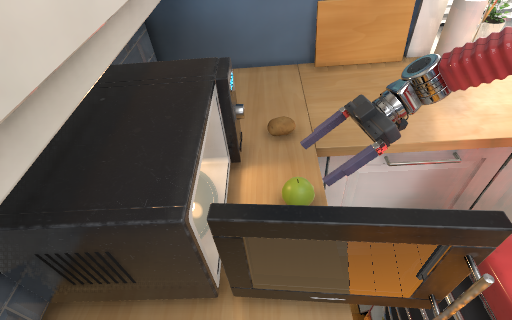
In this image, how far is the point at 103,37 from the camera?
347mm

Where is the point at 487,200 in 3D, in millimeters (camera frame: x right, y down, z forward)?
(902, 158, 1109)

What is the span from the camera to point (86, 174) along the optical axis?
1.485 feet

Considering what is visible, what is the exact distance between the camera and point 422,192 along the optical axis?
107.6cm

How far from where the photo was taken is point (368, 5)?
3.572 ft

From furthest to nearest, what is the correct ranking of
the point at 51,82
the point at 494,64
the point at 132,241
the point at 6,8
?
the point at 494,64 → the point at 132,241 → the point at 51,82 → the point at 6,8

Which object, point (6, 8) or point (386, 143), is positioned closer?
point (6, 8)

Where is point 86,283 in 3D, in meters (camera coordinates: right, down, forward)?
(-0.308, 0.225, 0.518)

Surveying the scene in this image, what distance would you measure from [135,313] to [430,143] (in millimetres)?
898

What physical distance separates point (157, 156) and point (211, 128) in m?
0.275

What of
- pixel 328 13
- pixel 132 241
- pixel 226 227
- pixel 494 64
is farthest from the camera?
pixel 328 13

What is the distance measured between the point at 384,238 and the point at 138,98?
533 millimetres

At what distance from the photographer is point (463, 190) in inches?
42.08

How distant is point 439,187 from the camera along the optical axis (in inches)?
41.56

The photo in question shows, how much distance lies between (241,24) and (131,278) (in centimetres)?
101.8

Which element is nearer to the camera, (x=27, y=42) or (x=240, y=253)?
(x=27, y=42)

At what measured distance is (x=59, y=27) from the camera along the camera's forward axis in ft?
0.787

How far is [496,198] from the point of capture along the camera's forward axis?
110.0cm

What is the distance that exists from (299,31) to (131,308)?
1.114 m

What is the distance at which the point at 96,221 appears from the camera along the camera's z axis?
38.6 centimetres

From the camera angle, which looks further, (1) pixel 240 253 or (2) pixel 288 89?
(2) pixel 288 89

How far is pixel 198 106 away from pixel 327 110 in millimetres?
581

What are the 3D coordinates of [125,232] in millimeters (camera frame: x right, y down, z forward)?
(-181, 101, 395)
